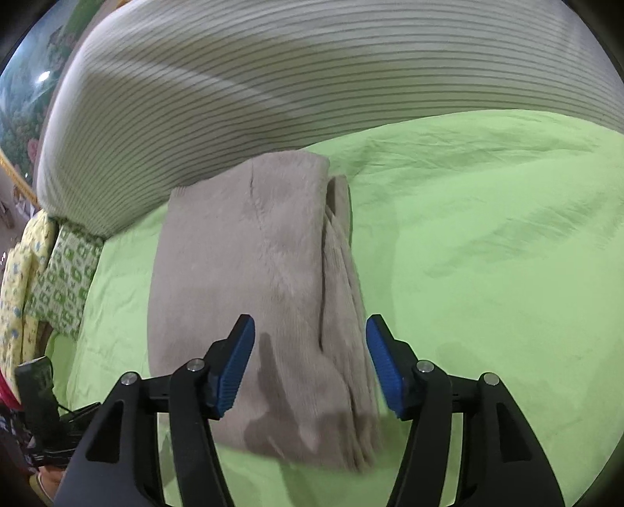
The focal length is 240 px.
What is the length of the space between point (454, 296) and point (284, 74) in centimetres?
24.9

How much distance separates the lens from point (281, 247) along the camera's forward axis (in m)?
0.178

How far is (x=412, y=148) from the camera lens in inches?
8.02

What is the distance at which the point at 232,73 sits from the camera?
0.583ft

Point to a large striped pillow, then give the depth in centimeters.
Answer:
(312, 78), 18.6 centimeters

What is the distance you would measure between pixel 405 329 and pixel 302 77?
243 millimetres

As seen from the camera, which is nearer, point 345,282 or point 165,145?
point 345,282

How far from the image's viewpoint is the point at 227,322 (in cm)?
16.9

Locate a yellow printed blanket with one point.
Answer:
(16,273)

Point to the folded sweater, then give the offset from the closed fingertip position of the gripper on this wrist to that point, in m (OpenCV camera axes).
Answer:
(257, 281), offset (-0.039, -0.021, 0.043)

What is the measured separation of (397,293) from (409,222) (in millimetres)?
63

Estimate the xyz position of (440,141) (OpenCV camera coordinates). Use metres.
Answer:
(0.131, -0.118, 0.195)

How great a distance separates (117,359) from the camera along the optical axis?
273mm

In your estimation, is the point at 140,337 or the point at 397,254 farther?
the point at 140,337

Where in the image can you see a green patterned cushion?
[66, 277]

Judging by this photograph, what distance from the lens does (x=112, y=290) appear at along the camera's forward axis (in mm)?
376

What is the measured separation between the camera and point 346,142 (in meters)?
0.232

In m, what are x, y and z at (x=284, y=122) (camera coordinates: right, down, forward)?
(-0.029, -0.148, 0.230)

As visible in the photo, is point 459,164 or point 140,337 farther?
point 140,337

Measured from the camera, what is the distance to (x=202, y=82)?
7.17 inches

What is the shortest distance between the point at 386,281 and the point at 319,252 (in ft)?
0.192
